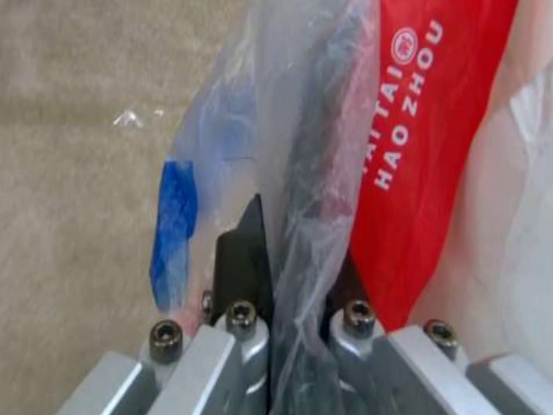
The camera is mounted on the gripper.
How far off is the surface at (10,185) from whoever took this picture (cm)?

approx. 51.4 centimeters

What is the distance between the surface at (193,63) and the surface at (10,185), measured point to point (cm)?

approx. 42.2 centimeters

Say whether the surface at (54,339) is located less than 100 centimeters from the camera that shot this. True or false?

true

